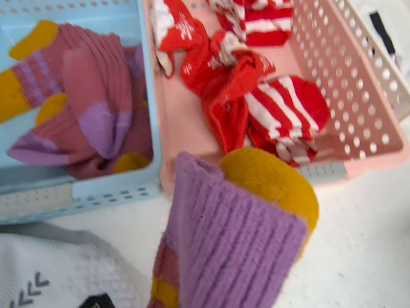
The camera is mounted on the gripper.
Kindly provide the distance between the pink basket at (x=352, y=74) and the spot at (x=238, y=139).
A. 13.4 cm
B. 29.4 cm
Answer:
A.
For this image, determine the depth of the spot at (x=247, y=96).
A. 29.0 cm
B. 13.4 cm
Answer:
A.
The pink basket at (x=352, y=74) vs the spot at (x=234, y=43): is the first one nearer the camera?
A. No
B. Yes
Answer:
B.
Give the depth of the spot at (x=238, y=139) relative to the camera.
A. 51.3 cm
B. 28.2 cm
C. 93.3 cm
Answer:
B.
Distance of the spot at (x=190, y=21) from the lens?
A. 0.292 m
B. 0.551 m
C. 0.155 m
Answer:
A.
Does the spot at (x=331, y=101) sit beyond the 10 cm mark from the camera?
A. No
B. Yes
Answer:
B.
